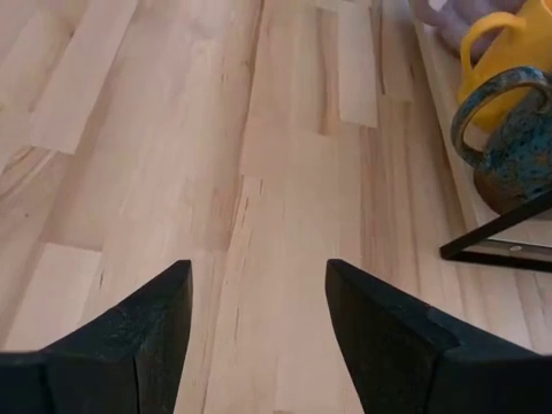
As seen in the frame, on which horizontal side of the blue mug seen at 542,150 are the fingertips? left
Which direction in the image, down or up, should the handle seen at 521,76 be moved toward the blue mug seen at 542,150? down
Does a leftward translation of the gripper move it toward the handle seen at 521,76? no
